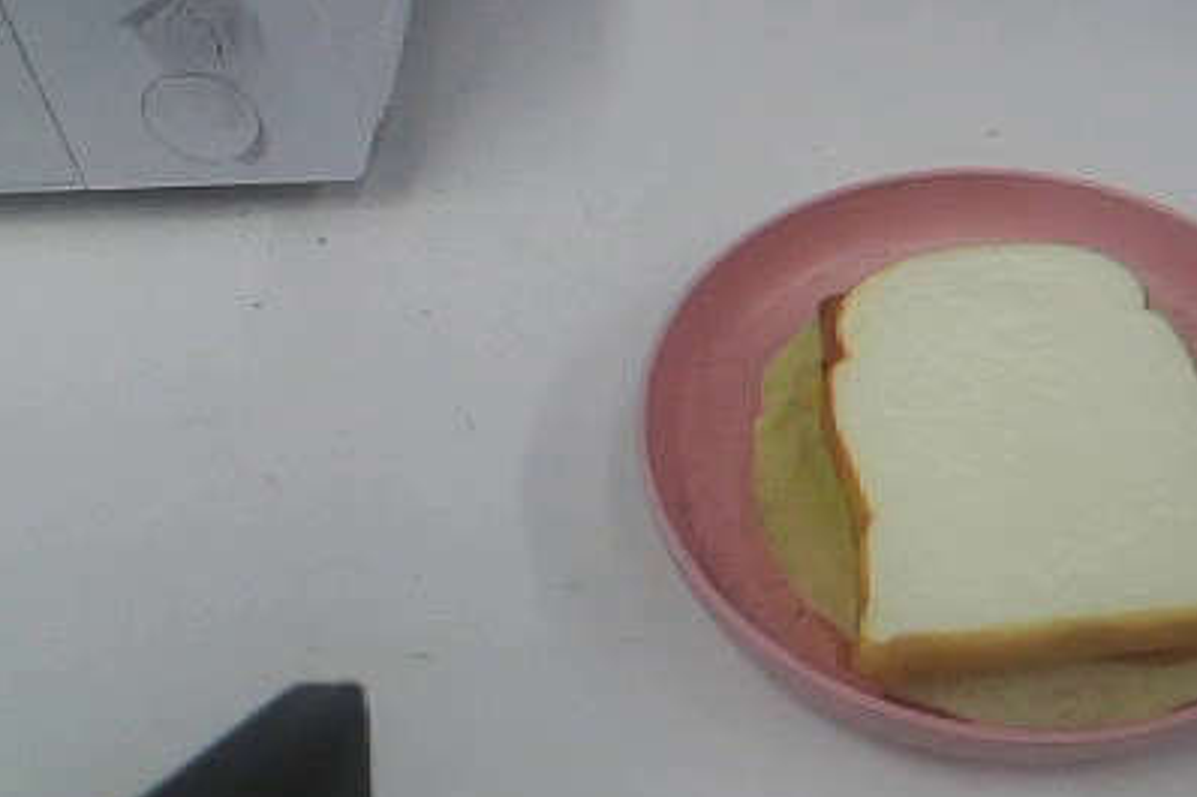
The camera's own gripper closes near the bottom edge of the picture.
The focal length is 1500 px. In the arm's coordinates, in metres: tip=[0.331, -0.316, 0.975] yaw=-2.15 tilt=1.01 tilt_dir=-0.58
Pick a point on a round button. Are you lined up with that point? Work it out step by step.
Round button: pixel (200, 115)
Going straight down, the gripper lands: below the image
Gap right in the image ≈ -0.191 m
Gap up in the image ≈ 0.321 m
Image right, in the arm's axes = (cos(yaw), sin(yaw)) = (cos(-2.15), sin(-2.15)) = (-0.547, -0.837)
Image up, in the arm's axes = (-sin(yaw), cos(yaw)) = (0.837, -0.547)
Move = gap right × image right + gap up × image up = -0.191 × (-0.547, -0.837) + 0.321 × (0.837, -0.547) = (0.373, -0.016) m
Goal = tip + move = (0.331, -0.316) + (0.373, -0.016) = (0.704, -0.332) m
Length of the move = √(0.373² + (-0.016)²) = 0.373 m
Lined up (within 0.02 m)? 0.373 ≥ 0.02, so no
